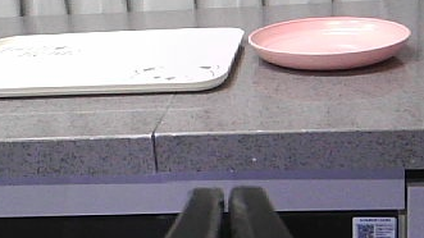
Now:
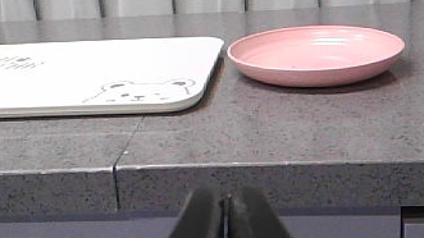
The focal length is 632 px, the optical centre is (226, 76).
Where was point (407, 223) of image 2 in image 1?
[411, 186]
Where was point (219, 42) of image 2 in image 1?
[240, 32]
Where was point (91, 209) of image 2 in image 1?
[133, 171]
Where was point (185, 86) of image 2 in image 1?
[210, 69]
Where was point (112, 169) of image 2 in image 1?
[151, 136]
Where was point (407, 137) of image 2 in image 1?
[411, 110]
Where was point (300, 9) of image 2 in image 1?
[314, 4]
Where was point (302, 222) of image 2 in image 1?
[317, 184]
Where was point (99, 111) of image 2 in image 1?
[135, 90]
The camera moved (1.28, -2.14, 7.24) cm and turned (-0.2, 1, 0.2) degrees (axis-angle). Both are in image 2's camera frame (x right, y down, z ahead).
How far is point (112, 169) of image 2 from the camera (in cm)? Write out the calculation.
Same point in image 1: (151, 136)
Lens distortion: small
Without the rotation = (151, 136) rotated by (0.2, -1, -0.2) degrees = (140, 134)
Parallax in y = 134 - 169 = -35 px
Pixels from centre = 134 - 76 = 58 px
Depth = (focal length * move down - pixels from centre * move ahead) / parallax = (632 * (-2.14) - 58 * 7.24) / (-35) = (-1352.48 - 419.92) / (-35) = -1772.4 / (-35) = 50.6 cm
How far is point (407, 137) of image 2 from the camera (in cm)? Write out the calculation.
Same point in image 1: (411, 110)
Lens distortion: small
Without the rotation = (411, 110) rotated by (0.2, -1, -0.2) degrees = (399, 107)
Parallax in y = 107 - 137 = -30 px
Pixels from centre = 107 - 76 = 31 px
Depth = (focal length * move down - pixels from centre * move ahead) / parallax = (632 * (-2.14) - 31 * 7.24) / (-30) = (-1352.48 - 224.44) / (-30) = -1576.92 / (-30) = 52.6 cm
